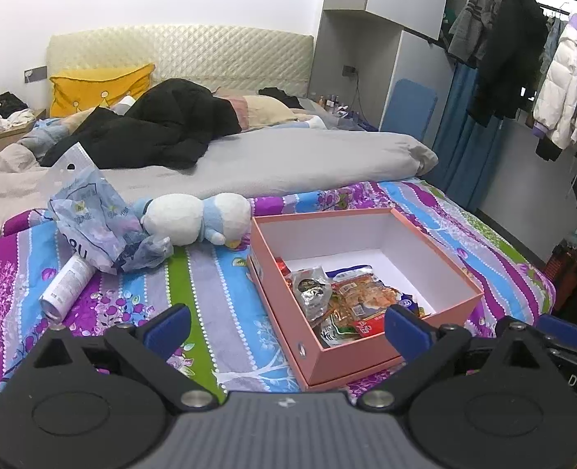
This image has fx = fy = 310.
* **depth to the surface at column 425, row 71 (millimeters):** 1979
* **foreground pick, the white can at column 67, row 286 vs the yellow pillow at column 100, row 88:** white can
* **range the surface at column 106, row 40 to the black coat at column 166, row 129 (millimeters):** 1204
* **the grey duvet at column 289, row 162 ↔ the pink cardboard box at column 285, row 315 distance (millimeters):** 607
